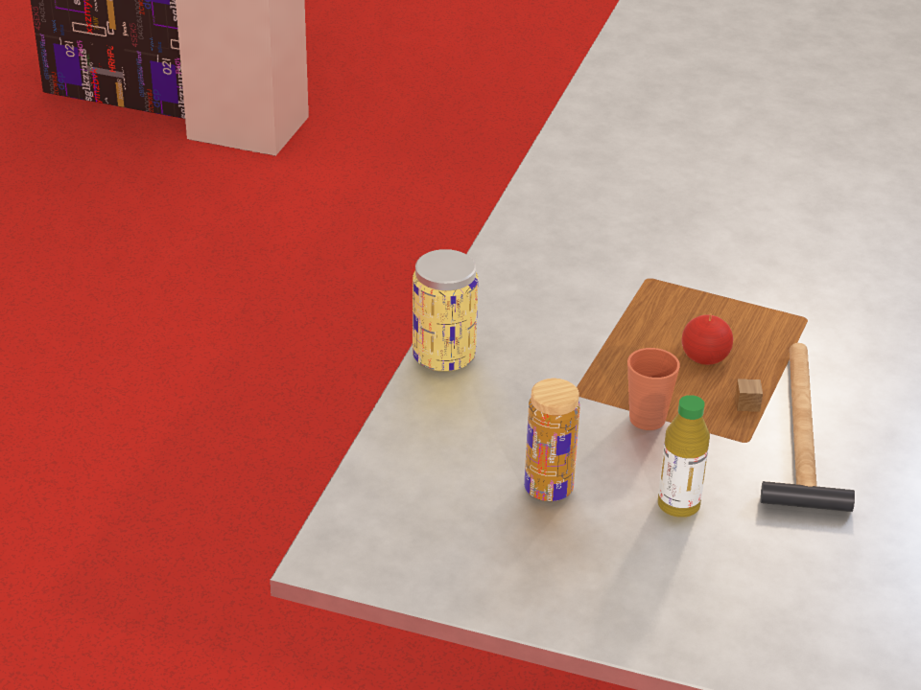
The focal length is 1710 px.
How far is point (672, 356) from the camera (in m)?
2.179
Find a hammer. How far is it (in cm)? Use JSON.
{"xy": [804, 450], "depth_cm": 213.4}
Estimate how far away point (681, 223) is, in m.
2.605
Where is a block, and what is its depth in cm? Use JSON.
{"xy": [748, 395], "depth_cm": 222.1}
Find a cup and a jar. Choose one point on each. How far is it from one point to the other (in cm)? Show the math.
Cup: pixel (650, 386), depth ≈ 214.8 cm
Jar: pixel (552, 439), depth ≈ 202.0 cm
Gap across the image ≈ 14.4 cm
Depth gap = 214.8 - 202.0 = 12.8 cm
Total distance = sqrt(gap across the image^2 + depth gap^2) = sqrt(14.4^2 + 12.8^2) = 19.3 cm
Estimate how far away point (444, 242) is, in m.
3.873
